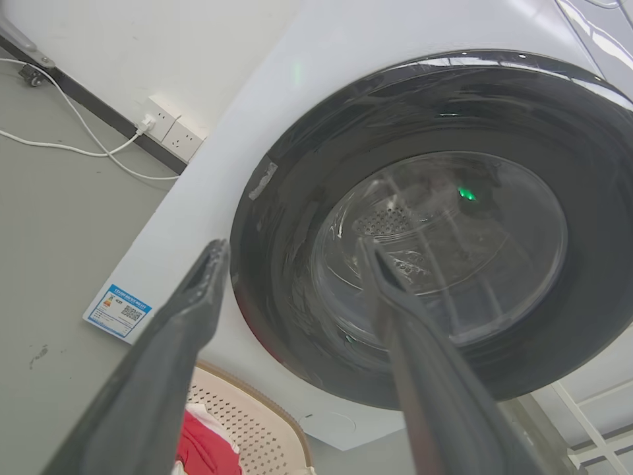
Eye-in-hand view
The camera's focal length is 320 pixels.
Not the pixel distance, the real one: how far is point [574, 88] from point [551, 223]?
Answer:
From point [574, 88] to point [551, 223] it is 15.6 centimetres.
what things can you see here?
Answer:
washing machine, laundry basket, clothes, wall sockets, white cable, gripper fingers
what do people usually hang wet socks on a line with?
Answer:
clothes pegs
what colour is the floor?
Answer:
grey
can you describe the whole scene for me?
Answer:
a white front-loading washing machine with a big dark round door fills most of the view, seen at a tilt. a beige basket with red and white fabric sits below it, and a white cable is plugged into a socket on the wall to the left. two dark gripper fingers reach in from the bottom.
